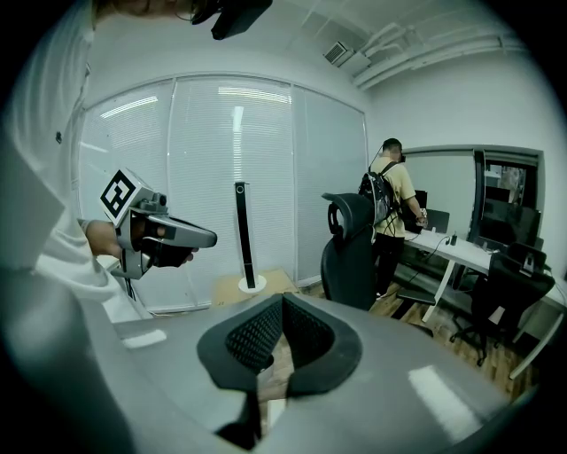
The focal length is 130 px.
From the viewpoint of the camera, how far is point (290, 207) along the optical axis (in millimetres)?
1354

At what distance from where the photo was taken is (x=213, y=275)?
3.917ft

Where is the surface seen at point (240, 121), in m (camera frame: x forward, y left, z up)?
(0.998, 0.390, 0.978)

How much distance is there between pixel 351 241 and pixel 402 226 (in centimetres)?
95.0

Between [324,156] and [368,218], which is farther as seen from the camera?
[324,156]

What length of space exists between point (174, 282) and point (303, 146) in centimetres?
188.5

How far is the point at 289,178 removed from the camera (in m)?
1.29

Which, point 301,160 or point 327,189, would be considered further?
point 327,189

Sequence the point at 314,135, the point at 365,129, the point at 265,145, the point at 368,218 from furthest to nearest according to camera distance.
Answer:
the point at 365,129
the point at 314,135
the point at 265,145
the point at 368,218

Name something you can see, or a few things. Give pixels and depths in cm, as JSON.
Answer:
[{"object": "black office chair", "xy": [355, 244], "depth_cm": 51.0}, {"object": "backpack", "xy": [392, 199], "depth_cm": 93.6}]

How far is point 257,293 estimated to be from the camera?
100.4 centimetres

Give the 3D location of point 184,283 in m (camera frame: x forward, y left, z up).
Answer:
(1.096, 0.974, -0.540)

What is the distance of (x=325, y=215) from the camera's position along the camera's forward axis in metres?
1.55

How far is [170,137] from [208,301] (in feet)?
5.26

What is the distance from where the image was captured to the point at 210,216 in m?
1.09

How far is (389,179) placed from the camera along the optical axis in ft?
2.96

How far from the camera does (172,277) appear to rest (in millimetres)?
1036

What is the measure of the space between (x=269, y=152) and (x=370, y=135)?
1.59m
